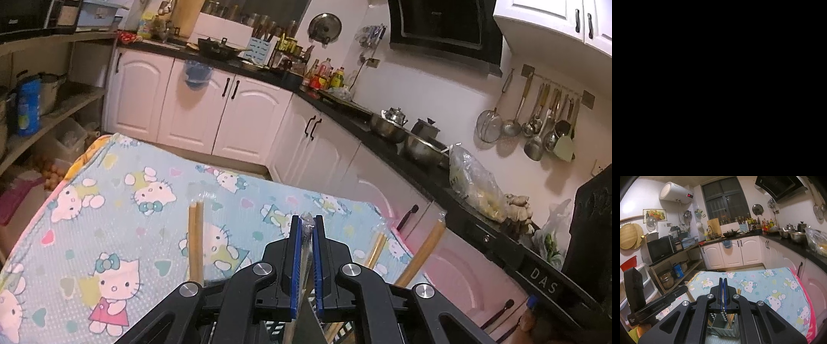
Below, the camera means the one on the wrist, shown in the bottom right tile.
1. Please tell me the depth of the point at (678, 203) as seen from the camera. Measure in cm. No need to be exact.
~134cm
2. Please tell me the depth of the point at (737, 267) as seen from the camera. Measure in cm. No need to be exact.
~172cm
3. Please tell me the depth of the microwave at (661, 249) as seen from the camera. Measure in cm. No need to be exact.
~78cm
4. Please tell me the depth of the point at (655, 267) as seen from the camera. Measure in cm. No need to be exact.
~64cm
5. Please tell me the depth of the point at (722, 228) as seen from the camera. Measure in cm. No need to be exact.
~198cm
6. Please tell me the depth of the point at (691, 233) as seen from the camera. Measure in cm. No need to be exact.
~185cm
